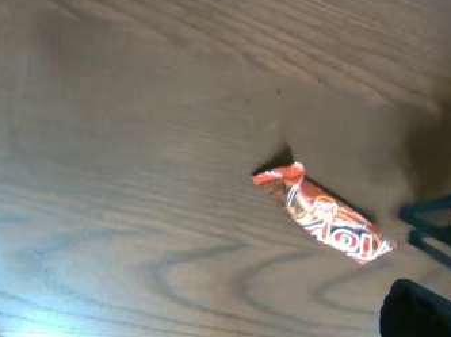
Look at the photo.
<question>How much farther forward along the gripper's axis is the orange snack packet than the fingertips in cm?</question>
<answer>30.9</answer>
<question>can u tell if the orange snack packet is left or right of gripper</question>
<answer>right</answer>
